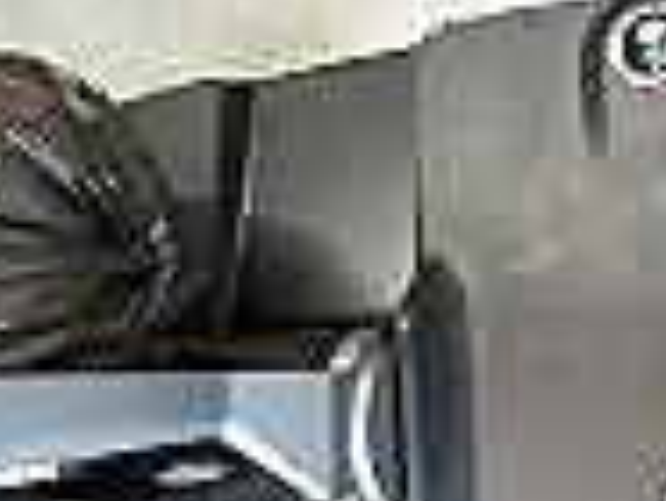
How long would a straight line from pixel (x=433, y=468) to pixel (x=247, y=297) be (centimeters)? It comes to 23.5 cm.
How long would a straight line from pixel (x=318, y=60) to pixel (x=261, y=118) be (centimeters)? It comes to 25.9 cm.
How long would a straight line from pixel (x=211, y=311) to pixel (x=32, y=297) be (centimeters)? It comes to 19.3 cm.
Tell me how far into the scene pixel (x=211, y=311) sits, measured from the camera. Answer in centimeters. About 55.9 cm from the camera.
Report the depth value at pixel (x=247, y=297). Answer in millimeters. 571 mm from the camera.
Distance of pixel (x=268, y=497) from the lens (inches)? 15.8 in, roughly.
